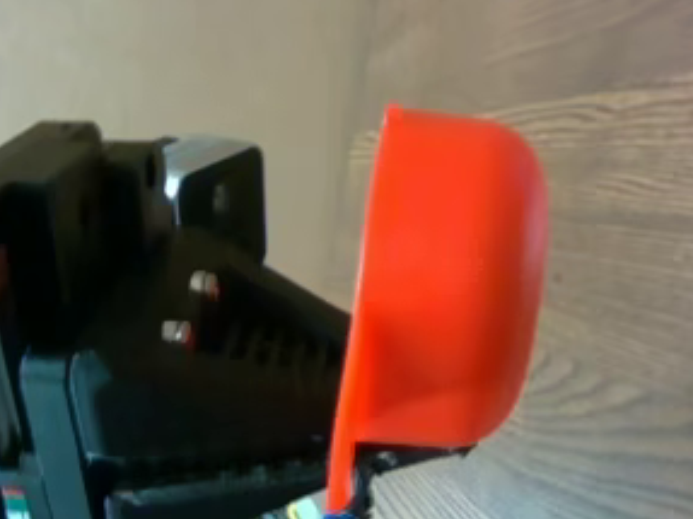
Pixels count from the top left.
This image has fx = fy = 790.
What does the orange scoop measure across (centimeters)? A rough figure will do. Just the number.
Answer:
3
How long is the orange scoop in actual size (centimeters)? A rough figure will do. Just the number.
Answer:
5
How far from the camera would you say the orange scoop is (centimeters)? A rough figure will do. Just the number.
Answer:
12
